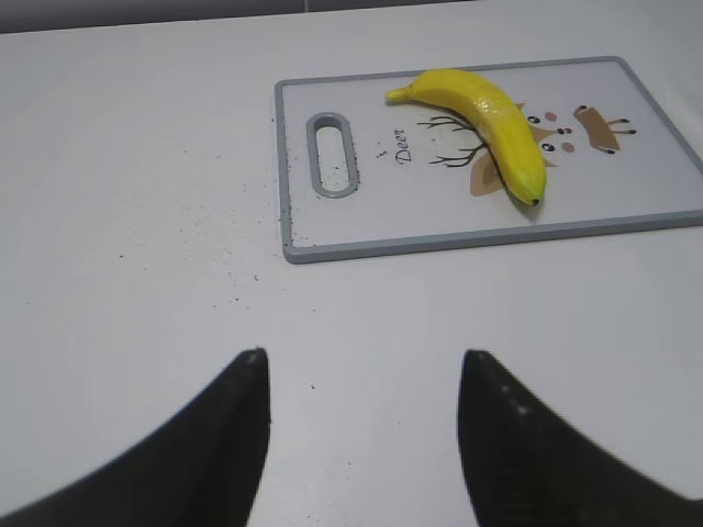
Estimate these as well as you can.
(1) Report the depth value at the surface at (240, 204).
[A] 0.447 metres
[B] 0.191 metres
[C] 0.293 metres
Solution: A
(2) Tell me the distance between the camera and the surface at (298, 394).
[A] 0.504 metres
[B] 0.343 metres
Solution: B
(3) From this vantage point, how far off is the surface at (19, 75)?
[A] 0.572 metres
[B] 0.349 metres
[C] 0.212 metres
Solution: A
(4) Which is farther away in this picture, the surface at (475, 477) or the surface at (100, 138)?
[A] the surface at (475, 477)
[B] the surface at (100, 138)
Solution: B
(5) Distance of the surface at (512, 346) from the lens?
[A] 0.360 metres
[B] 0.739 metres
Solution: A
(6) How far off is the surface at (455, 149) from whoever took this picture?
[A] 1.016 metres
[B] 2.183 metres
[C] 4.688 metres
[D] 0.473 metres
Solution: D
